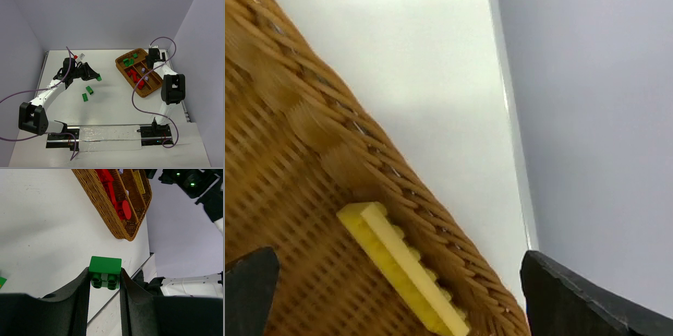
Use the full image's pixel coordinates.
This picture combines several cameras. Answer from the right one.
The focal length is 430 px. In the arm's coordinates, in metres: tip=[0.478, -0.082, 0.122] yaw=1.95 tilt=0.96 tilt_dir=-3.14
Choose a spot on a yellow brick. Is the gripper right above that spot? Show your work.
Yellow brick: pixel (404, 269)
Where the gripper would land: (324, 238)
Gap right in the picture ≈ 0.036 m
Gap up in the picture ≈ -0.015 m
Picture right, in the arm's axes = (cos(yaw), sin(yaw)) = (cos(1.95), sin(1.95)) = (-0.370, 0.929)
Picture up, in the arm's axes = (-sin(yaw), cos(yaw)) = (-0.929, -0.370)
Move = gap right × picture right + gap up × picture up = 0.036 × (-0.370, 0.929) + (-0.015) × (-0.929, -0.370) = (0.001, 0.039) m
Target = tip + move = (0.478, -0.082) + (0.001, 0.039) = (0.479, -0.043) m
Length of the move = √(0.001² + 0.039²) = 0.039 m
Lined up (within 0.02 m)? 0.039 ≥ 0.02, so no
